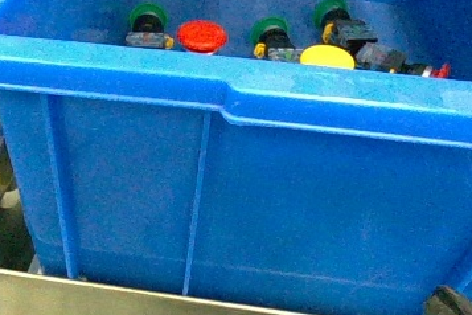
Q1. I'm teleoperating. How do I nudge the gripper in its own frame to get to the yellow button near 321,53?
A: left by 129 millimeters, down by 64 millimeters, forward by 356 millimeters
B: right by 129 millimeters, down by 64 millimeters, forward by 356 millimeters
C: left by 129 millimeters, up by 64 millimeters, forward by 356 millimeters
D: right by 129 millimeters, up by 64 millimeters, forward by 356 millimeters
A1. B

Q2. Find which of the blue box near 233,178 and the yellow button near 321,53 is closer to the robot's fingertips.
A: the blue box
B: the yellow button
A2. A

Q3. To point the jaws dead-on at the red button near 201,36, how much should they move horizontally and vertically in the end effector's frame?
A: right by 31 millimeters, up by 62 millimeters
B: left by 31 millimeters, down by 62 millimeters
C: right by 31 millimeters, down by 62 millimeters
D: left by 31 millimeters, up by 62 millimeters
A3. C

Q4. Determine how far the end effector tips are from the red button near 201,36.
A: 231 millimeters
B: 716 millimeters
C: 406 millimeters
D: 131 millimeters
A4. C

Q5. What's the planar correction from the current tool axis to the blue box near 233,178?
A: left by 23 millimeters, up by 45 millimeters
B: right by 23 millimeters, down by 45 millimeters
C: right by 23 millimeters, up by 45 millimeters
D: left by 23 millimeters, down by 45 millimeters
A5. B

